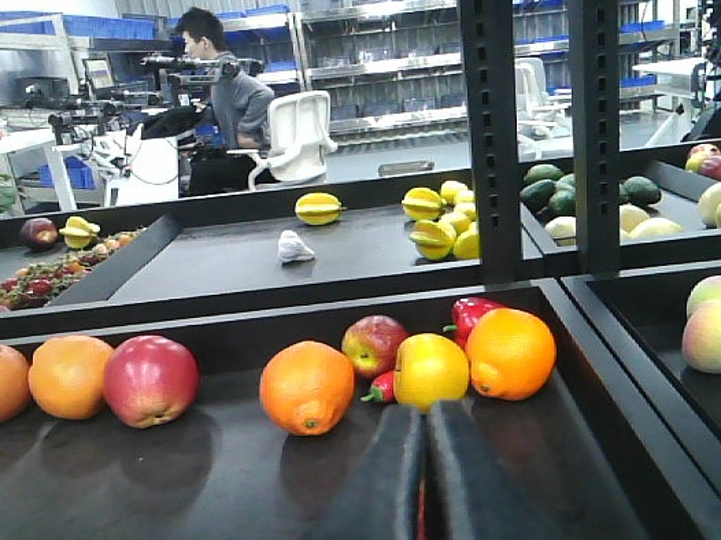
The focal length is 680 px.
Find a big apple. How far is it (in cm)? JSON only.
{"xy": [151, 376], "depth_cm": 70.4}
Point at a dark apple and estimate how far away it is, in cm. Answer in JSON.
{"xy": [373, 339], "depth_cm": 74.8}
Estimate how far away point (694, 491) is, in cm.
44.2
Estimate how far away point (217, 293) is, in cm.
92.6
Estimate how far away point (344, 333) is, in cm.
84.0
